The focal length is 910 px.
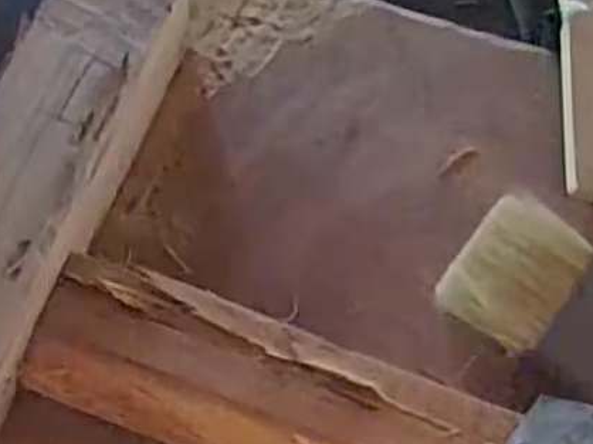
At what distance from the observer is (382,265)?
1.051ft

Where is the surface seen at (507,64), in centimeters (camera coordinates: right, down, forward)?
(8.2, -6.1, 36.4)

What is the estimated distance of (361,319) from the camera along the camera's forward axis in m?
0.311

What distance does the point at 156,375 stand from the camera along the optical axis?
0.280 m

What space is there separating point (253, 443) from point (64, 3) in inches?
6.21

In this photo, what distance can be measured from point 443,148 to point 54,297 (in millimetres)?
153

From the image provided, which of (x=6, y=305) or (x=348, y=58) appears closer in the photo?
(x=6, y=305)

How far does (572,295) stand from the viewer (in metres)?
0.315

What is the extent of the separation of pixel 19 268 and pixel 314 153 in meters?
0.121

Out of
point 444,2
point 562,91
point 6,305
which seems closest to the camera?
point 6,305

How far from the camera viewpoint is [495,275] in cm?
31.1

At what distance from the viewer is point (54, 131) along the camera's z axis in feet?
0.935

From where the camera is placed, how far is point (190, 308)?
28.4 centimetres

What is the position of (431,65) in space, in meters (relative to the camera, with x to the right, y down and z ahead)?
(0.052, -0.060, 0.360)

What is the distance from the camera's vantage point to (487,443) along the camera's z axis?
10.89 inches

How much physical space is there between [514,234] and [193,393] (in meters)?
0.123

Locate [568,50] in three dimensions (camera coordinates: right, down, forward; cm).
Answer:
(10.1, -6.4, 35.2)

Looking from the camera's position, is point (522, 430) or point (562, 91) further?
point (562, 91)

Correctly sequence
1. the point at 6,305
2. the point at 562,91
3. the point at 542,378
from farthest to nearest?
the point at 562,91
the point at 542,378
the point at 6,305

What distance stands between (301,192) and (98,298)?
0.088 meters

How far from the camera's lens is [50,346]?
280mm

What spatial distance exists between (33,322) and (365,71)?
0.524 feet

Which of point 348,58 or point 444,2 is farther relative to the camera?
point 444,2
